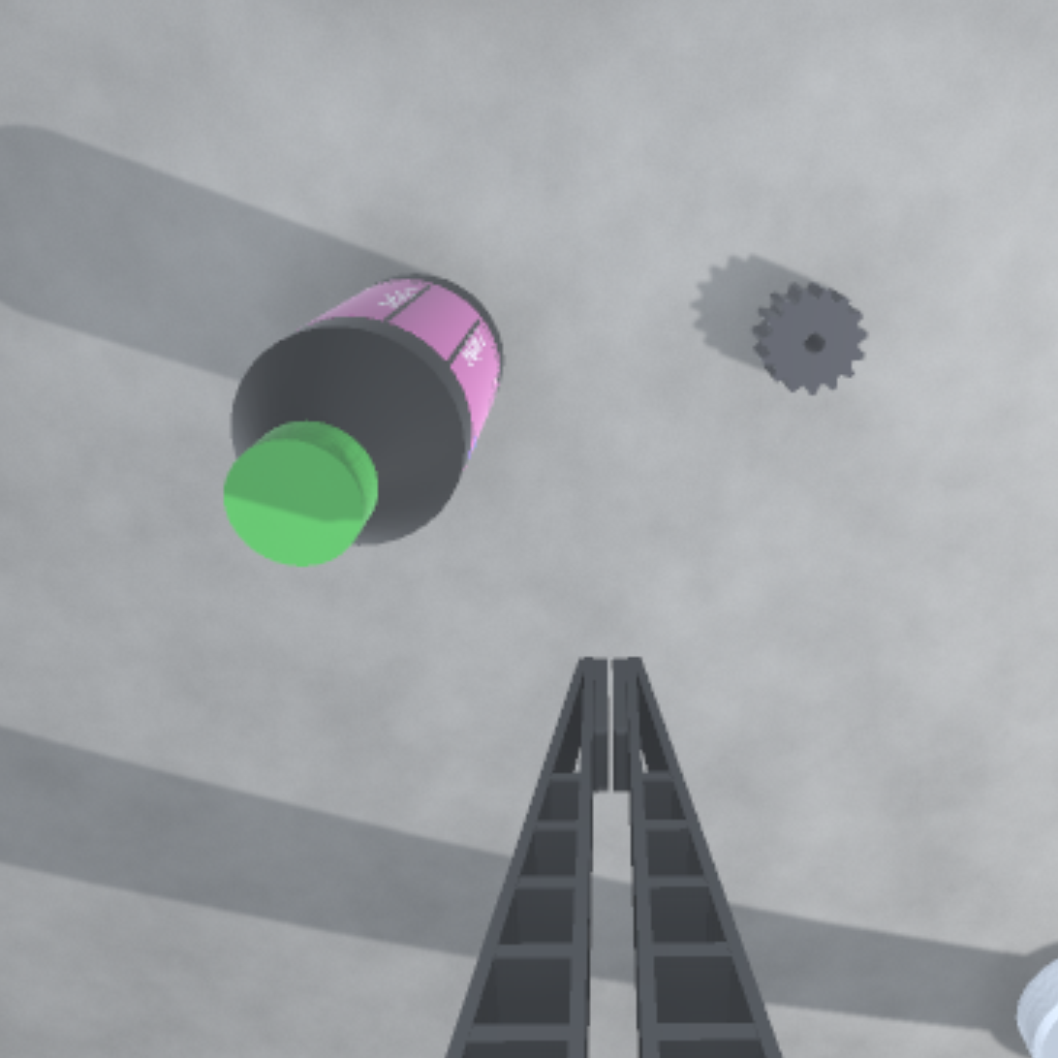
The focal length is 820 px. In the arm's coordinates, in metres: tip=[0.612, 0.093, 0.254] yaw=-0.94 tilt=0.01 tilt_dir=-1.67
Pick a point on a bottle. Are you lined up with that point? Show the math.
Bottle: at (361, 420)
Going straight down, the gripper lands at: (605, 403)
Gap right in the picture ≈ -0.057 m
Gap up in the picture ≈ 0.032 m (measured parallel to the ground, though from here the point appears below the landing spot)
Picture right, in the arm's axes = (cos(yaw), sin(yaw)) = (cos(-0.94), sin(-0.94)) = (0.590, -0.808)
Picture up, in the arm's axes = (-sin(yaw), cos(yaw)) = (0.808, 0.590)
Move = gap right × picture right + gap up × picture up = -0.057 × (0.590, -0.808) + 0.032 × (0.808, 0.590) = (-0.008, 0.065) m
Target = tip + move = (0.612, 0.093) + (-0.008, 0.065) = (0.604, 0.158) m
Distance to move = √((-0.008)² + 0.065²) = 0.065 m
Lined up (within 0.02 m)? 0.065 ≥ 0.02, so no
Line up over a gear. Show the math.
Gear: at (821, 347)
Going straight down, the gripper lands at: (605, 403)
Gap right in the picture ≈ 0.075 m
Gap up in the picture ≈ 0.025 m
Picture right, in the arm's axes = (cos(yaw), sin(yaw)) = (cos(-0.94), sin(-0.94)) = (0.590, -0.808)
Picture up, in the arm's axes = (-sin(yaw), cos(yaw)) = (0.808, 0.590)
Move = gap right × picture right + gap up × picture up = 0.075 × (0.590, -0.808) + 0.025 × (0.808, 0.590) = (0.064, -0.046) m
Target = tip + move = (0.612, 0.093) + (0.064, -0.046) = (0.676, 0.047) m
Distance to move = √(0.064² + (-0.046)²) = 0.079 m
Lined up before moving (within 0.02 m)? 0.079 ≥ 0.02, so no
